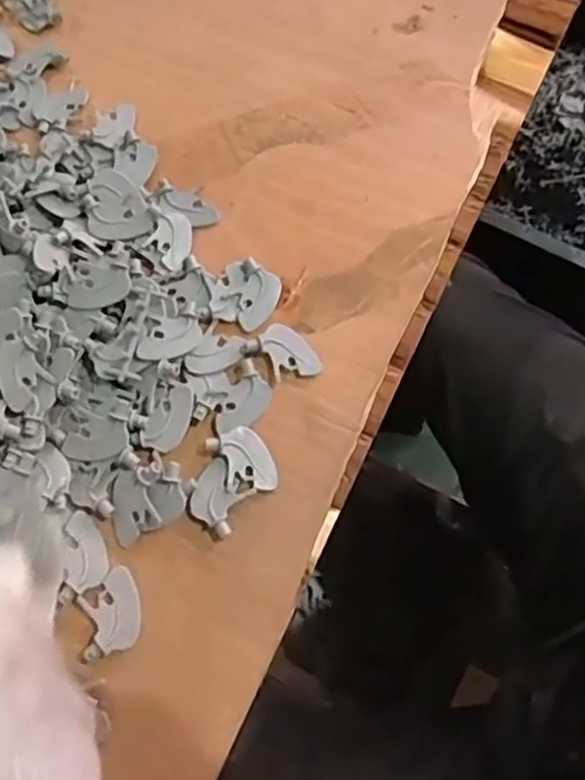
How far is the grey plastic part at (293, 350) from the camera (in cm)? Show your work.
Edges: (274, 323), (305, 377)
Real size ~ 4.1 cm
Apparent size = sqrt((305 - 274)**2 + (377 - 323)**2) = 62 px
Focal length ~ 690 px
Depth = focal length * real size / apparent size = 690 * 4.1 / 62 = 45.6 cm
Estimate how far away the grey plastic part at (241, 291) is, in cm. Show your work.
Edges: (257, 263), (218, 320)
Real size ~ 4.7 cm
Apparent size = sqrt((257 - 218)**2 + (320 - 263)**2) = 69 px
Depth = focal length * real size / apparent size = 690 * 4.7 / 69 = 47.0 cm
